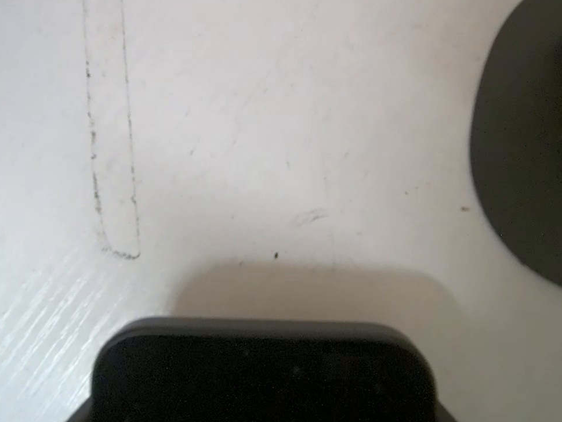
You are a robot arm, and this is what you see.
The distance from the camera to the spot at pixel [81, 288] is 0.10 m.
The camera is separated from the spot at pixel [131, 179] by 0.11 m.
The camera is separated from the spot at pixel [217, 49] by 0.11 m.
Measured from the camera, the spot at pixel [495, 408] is 0.10 m away.
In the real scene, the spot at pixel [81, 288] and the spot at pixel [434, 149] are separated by 0.10 m, point to point.
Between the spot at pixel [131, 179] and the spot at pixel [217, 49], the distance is 0.04 m.
